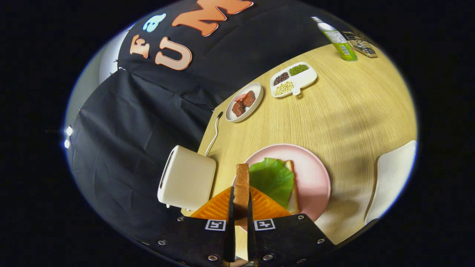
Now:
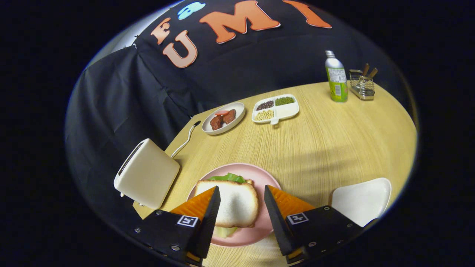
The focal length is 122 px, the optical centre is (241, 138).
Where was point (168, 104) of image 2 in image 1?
[186, 106]
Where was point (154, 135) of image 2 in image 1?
[182, 139]
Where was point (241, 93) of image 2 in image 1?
[252, 73]
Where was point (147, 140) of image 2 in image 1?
[177, 146]
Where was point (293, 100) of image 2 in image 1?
[307, 66]
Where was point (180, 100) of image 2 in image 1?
[196, 98]
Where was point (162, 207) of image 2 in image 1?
hidden
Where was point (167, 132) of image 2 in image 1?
[195, 132]
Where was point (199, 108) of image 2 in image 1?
[217, 99]
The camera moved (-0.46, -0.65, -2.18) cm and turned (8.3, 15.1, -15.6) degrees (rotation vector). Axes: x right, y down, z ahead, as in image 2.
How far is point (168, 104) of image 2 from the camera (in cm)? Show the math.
In image 1: (186, 106)
Lens distortion: too large to triangulate
Depth ≈ 91.5 cm
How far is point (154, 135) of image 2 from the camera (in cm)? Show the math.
In image 1: (182, 139)
Lens distortion: too large to triangulate
Depth ≈ 85.3 cm
